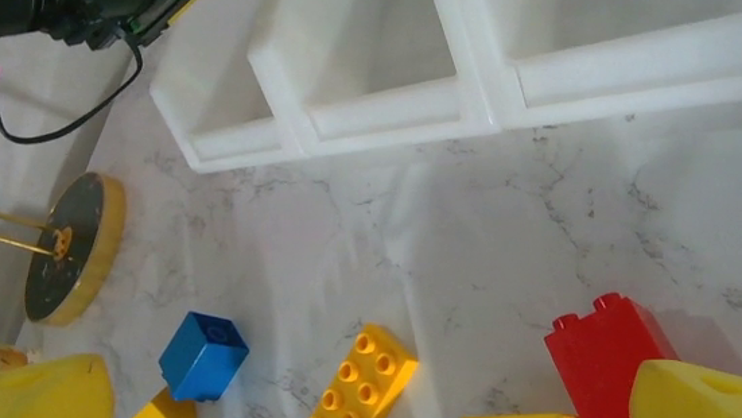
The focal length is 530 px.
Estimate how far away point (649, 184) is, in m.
0.209
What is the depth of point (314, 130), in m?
0.293
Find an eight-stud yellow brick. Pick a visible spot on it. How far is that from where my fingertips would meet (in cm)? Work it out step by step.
Where the fingertips would meet: at (372, 385), depth ≈ 9.3 cm
Eight-stud yellow brick: at (376, 371), depth ≈ 24.7 cm
Forward = object depth − fingertip depth = 24.7 − 9.3 = 15.4 cm
Right of the fingertips ≈ 0.3 cm
Down from the fingertips ≈ 5.3 cm
Straight-line distance = √(forward² + right² + down²) = √(15.4² + 0.3² + 5.3²) = 16.3 cm
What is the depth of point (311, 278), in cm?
31.1
